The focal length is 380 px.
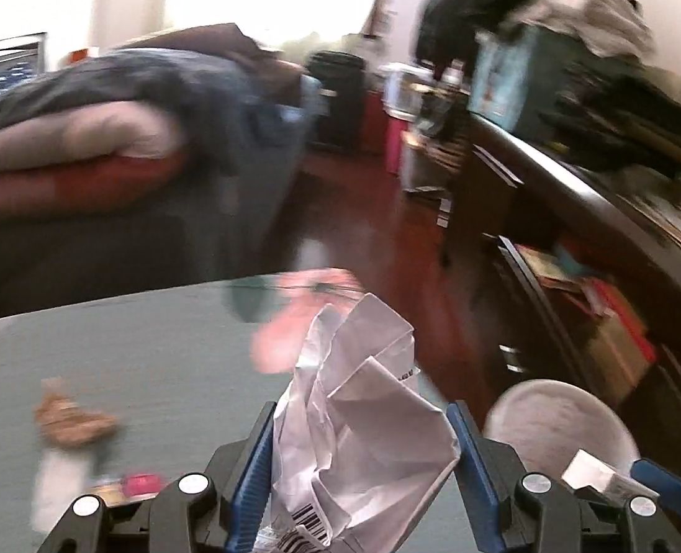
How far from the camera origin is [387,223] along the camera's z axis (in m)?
1.863

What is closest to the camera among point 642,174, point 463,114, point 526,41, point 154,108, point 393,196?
point 154,108

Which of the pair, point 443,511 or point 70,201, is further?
point 70,201

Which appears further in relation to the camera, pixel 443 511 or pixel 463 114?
pixel 463 114

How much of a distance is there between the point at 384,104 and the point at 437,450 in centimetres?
274.6

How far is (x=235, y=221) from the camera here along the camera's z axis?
79.6 cm

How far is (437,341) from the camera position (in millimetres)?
1185

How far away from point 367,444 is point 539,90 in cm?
105.4

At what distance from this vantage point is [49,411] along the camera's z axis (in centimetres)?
19.9

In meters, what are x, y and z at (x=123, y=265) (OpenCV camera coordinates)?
(-0.345, -0.024, 0.534)

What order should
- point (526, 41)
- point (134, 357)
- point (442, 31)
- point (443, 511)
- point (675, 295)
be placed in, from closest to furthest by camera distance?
1. point (443, 511)
2. point (134, 357)
3. point (675, 295)
4. point (526, 41)
5. point (442, 31)

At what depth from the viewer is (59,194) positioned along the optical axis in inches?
18.40

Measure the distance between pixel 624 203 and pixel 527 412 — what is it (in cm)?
43.1

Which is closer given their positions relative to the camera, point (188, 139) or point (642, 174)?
point (188, 139)

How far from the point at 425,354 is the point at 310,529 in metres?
1.109

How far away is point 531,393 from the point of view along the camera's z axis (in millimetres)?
435

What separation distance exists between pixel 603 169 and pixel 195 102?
2.340ft

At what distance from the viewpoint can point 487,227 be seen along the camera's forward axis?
3.555ft

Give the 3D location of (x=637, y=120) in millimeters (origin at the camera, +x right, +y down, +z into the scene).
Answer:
(542, -310, 503)

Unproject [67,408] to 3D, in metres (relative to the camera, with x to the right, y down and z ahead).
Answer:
(-0.192, 0.085, 0.203)

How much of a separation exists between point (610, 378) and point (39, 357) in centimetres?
84.1

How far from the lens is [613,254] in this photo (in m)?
0.512

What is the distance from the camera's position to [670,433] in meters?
0.326
